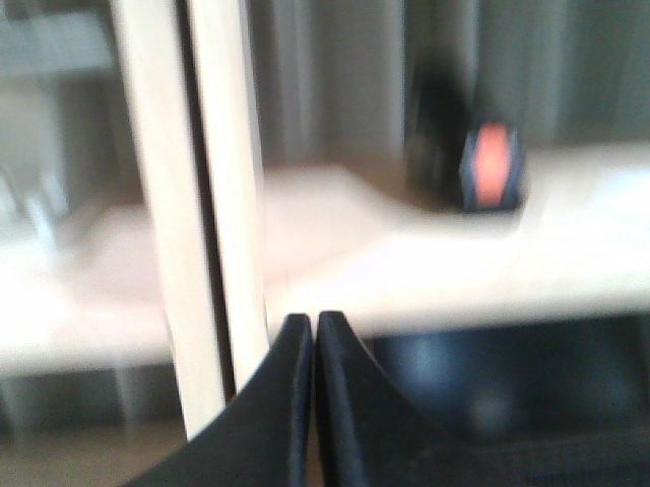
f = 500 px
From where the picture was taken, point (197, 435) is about 7.0 centimeters away.
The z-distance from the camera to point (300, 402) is 8.1 centimeters.
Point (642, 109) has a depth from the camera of 60.6 centimeters.
